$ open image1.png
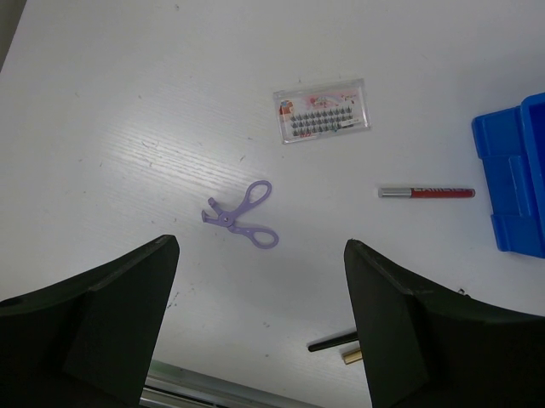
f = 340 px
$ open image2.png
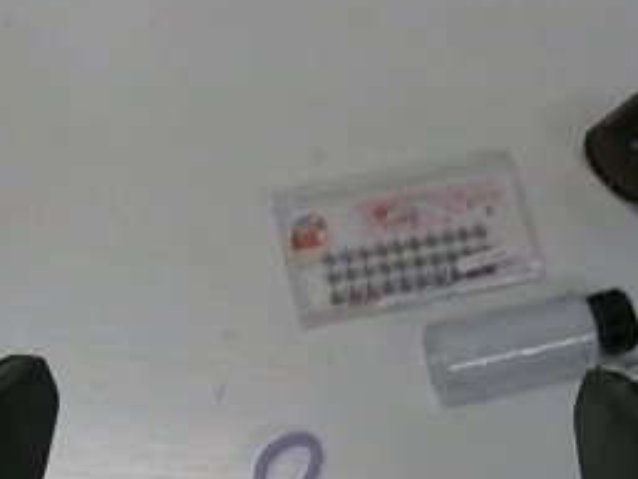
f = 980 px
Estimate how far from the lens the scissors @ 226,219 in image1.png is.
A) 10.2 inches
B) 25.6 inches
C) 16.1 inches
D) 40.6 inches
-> C) 16.1 inches
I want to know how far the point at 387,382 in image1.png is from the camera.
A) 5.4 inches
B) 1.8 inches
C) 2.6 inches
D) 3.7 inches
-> D) 3.7 inches
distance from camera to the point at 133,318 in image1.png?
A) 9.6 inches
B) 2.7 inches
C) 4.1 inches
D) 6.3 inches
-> C) 4.1 inches
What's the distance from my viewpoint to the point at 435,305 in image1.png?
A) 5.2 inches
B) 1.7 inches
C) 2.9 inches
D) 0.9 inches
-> C) 2.9 inches
